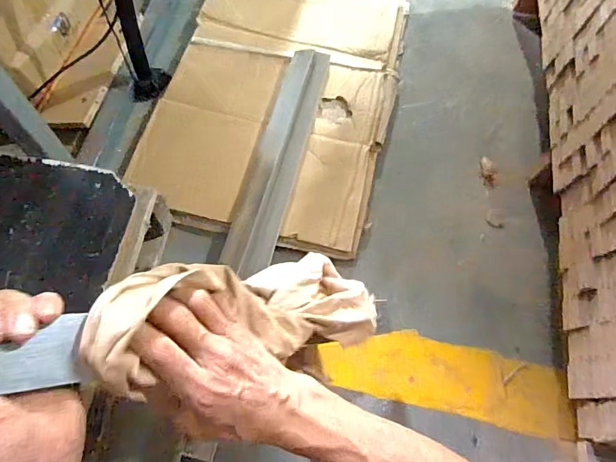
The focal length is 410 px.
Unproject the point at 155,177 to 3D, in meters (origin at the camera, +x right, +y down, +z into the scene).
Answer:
(-0.277, -0.097, 0.726)

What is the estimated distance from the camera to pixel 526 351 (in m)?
0.70

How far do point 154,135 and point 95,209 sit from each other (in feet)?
0.74

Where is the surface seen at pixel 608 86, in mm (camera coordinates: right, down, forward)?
(444, -214, 623)

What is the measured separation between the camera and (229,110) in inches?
31.25

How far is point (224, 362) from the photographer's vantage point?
0.29 metres

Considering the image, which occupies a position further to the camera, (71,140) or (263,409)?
(71,140)

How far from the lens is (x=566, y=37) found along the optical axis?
0.76 metres

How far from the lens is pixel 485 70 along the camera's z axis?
1036 mm

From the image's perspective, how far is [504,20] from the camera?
105.4 cm

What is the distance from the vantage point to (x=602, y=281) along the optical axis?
0.56m

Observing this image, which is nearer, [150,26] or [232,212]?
[232,212]

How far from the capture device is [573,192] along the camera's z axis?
2.166 ft

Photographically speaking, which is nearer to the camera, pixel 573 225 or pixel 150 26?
pixel 573 225

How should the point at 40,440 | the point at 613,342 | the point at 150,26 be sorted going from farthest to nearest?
the point at 150,26 > the point at 613,342 > the point at 40,440

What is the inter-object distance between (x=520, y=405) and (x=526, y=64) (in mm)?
777

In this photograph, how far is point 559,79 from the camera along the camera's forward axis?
0.76 meters

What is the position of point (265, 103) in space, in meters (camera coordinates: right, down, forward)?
(-0.086, -0.253, 0.805)

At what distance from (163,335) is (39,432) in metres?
0.09

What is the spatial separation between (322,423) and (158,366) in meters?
0.14

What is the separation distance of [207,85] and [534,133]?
2.337 feet

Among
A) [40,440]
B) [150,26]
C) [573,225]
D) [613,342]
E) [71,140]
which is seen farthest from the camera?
[150,26]

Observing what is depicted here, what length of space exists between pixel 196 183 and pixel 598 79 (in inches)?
26.77
